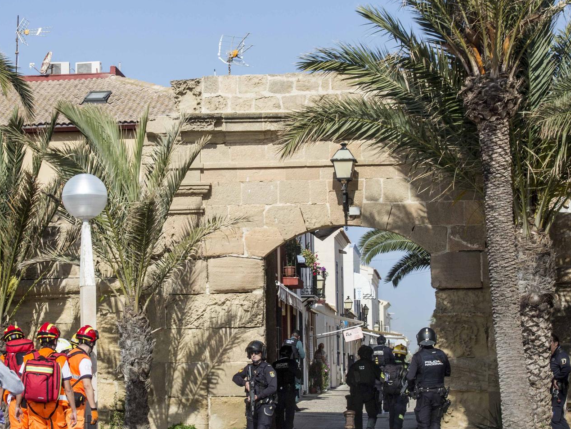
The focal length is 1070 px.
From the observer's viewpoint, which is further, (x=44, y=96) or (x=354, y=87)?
(x=44, y=96)

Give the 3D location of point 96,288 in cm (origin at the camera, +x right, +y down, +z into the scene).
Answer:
(-250, 98, 1414)

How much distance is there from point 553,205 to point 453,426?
11.3ft

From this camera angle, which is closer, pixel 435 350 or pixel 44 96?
pixel 435 350

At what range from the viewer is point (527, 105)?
13.1 meters

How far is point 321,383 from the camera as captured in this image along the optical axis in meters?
38.0

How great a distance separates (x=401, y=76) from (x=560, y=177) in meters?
2.28

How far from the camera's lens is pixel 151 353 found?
45.0ft

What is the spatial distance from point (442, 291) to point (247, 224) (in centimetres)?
286

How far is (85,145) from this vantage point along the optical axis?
13.9 metres

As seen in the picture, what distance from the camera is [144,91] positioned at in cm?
3132

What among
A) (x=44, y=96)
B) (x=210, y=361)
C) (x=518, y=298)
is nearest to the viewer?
(x=518, y=298)

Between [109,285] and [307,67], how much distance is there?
388 centimetres

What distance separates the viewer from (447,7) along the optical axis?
12592 mm

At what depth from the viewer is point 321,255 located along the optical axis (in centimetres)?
5507

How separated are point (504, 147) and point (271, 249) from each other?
417 cm

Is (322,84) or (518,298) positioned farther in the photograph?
(322,84)

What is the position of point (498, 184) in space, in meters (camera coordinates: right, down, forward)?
(2.38, -0.33, 12.18)

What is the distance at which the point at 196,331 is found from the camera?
49.5ft

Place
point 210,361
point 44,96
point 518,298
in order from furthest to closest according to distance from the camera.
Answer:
point 44,96 > point 210,361 > point 518,298

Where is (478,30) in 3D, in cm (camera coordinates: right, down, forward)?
(218, -208, 1234)

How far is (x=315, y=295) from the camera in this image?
39.6 meters

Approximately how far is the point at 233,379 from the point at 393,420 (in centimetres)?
336
